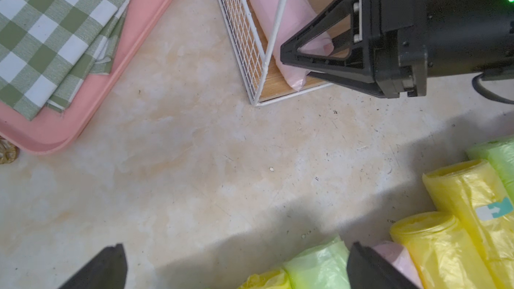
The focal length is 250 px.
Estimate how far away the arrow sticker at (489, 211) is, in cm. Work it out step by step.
Actual size ≈ 2.9 cm
Opposite edges: (477, 216), (511, 204)
Size in the image = √((511 - 477)² + (216 - 204)²) = 36 px
Depth = focal length · actual size / size in the image = 250 · 2.9 / 36 = 20.1 cm
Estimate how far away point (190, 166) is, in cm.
24.1
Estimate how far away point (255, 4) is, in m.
0.266
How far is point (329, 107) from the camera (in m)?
0.259
